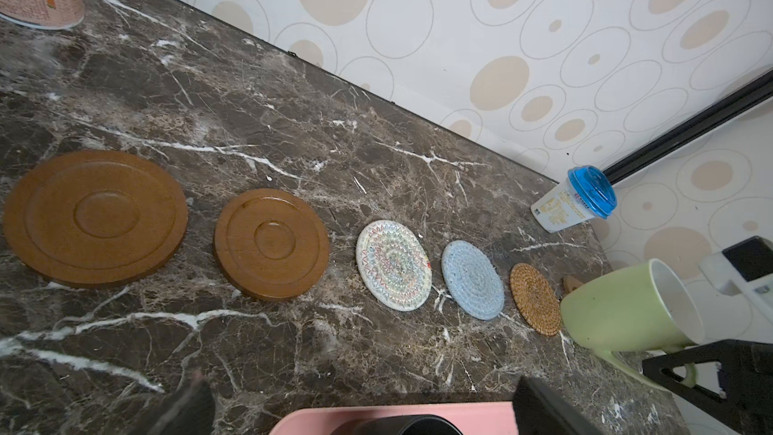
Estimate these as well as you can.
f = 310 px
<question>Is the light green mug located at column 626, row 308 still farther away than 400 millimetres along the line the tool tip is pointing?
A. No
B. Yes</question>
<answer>A</answer>
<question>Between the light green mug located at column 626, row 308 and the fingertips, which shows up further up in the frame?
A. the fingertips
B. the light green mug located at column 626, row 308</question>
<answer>B</answer>
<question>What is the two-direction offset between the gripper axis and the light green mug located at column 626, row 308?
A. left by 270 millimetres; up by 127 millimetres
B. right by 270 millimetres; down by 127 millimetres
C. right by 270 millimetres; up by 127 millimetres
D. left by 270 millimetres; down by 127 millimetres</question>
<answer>B</answer>
